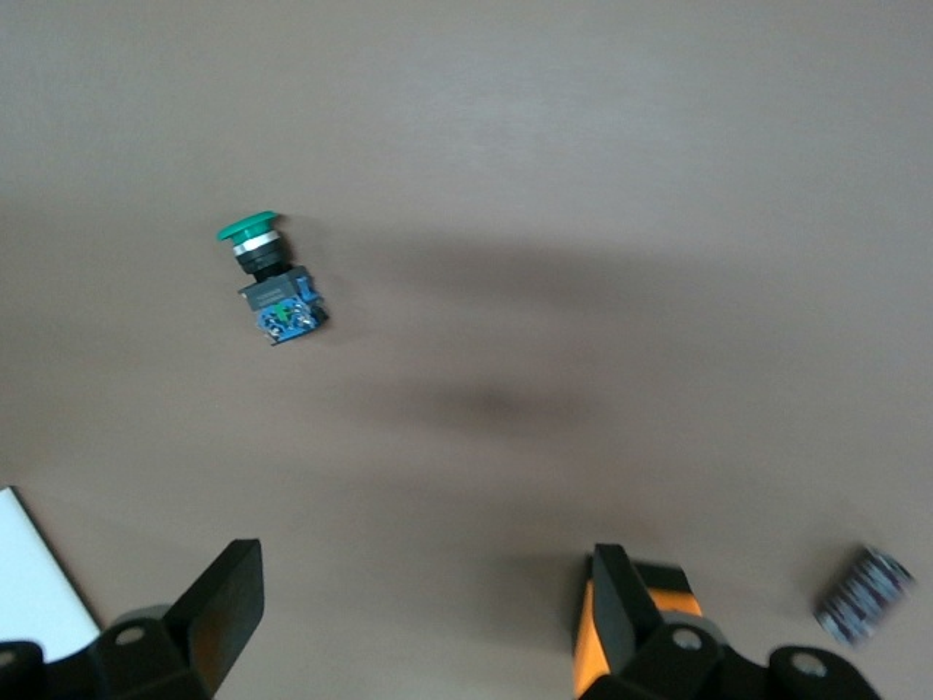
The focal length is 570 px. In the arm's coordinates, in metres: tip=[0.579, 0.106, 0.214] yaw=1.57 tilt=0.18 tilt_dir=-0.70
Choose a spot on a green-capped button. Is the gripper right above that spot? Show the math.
Green-capped button: at (268, 282)
Spot straight below the gripper: (489, 359)
Offset right in the picture ≈ -0.133 m
Offset up in the picture ≈ 0.055 m
Picture right, in the arm's axes = (cos(yaw), sin(yaw)) = (cos(1.57), sin(1.57)) = (0.001, 1.000)
Picture up, in the arm's axes = (-sin(yaw), cos(yaw)) = (-1.000, 0.001)
Move = offset right × picture right + offset up × picture up = -0.133 × (0.001, 1.000) + 0.055 × (-1.000, 0.001) = (-0.055, -0.133) m
Target = tip + move = (0.579, 0.106) + (-0.055, -0.133) = (0.524, -0.027) m
Distance to move = √((-0.055)² + (-0.133)²) = 0.144 m
Lined up (within 0.02 m)? 0.144 ≥ 0.02, so no
